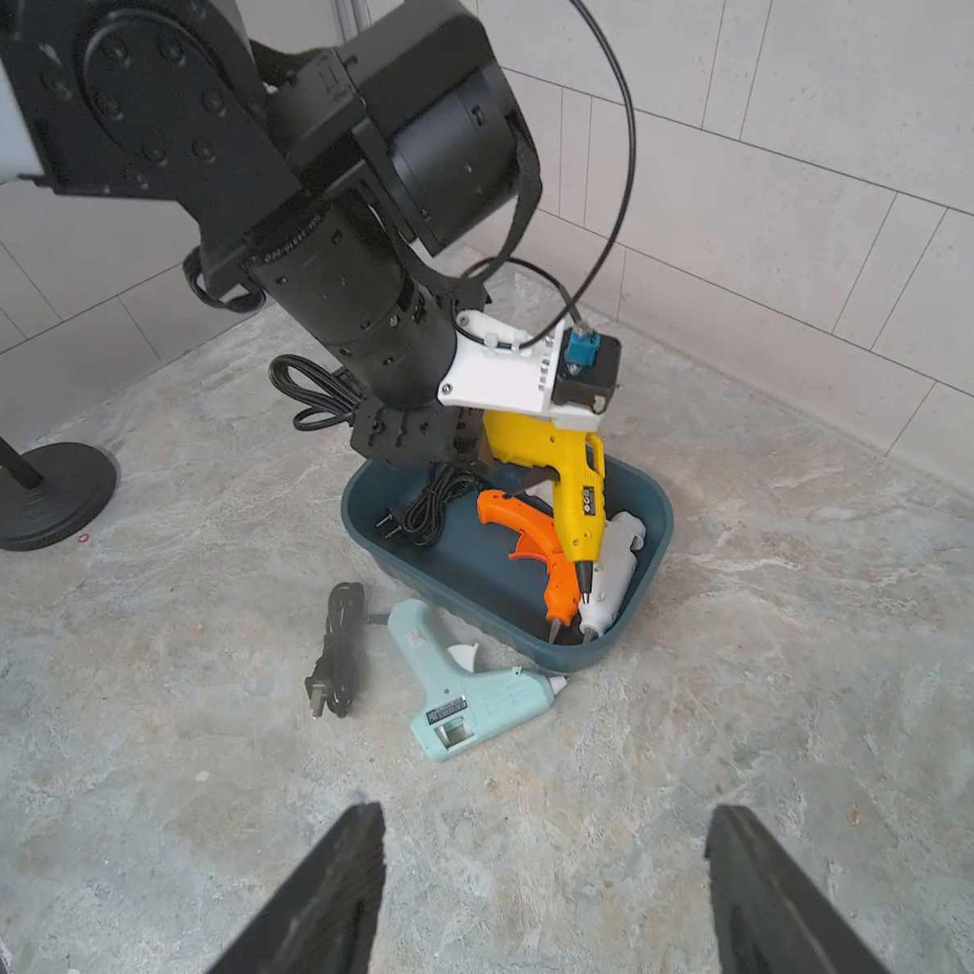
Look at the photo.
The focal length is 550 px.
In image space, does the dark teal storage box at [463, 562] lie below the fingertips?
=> No.
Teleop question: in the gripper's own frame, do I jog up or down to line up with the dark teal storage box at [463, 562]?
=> Down.
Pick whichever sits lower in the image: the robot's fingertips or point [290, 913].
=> Point [290, 913].
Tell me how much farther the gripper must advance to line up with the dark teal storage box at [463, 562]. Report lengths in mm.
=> 349mm.
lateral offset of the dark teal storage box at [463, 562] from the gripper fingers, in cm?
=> 7.4cm left.
